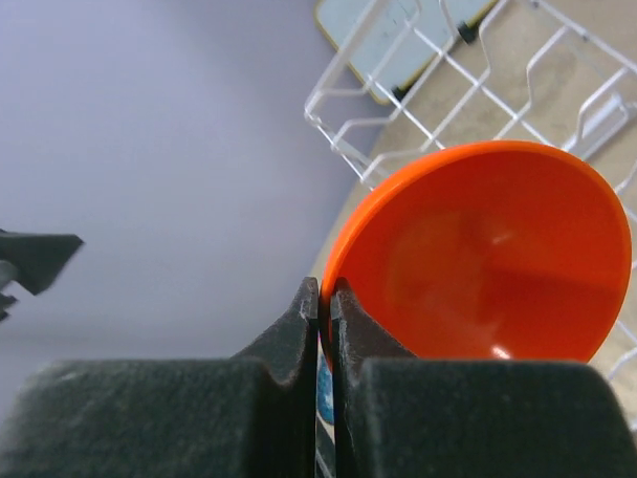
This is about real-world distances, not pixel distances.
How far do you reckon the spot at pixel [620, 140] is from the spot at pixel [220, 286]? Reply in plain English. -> Roughly 62.0 cm.
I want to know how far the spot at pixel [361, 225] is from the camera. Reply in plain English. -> Depth: 12.3 cm.
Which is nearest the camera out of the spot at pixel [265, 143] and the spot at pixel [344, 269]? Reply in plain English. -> The spot at pixel [344, 269] is closer.
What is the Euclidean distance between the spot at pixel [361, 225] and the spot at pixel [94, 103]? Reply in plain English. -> Best guess: 68.0 cm.
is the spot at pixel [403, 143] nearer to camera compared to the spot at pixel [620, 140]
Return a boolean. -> False
